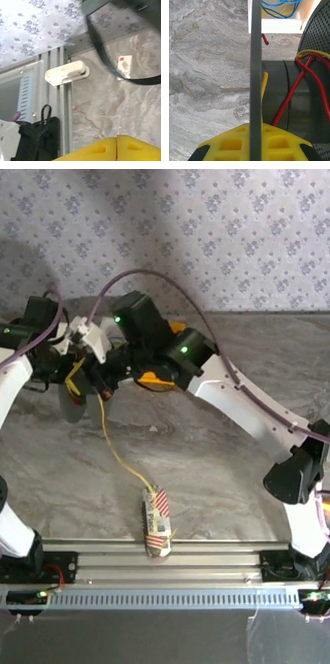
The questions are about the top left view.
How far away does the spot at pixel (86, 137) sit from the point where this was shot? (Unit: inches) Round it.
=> about 20 inches
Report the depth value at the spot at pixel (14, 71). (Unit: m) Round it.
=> about 0.71 meters
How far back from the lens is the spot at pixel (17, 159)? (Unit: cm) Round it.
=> about 38 centimeters
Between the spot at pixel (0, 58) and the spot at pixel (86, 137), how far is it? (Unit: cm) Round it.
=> about 37 centimeters
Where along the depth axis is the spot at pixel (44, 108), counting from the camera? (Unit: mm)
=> about 553 millimeters
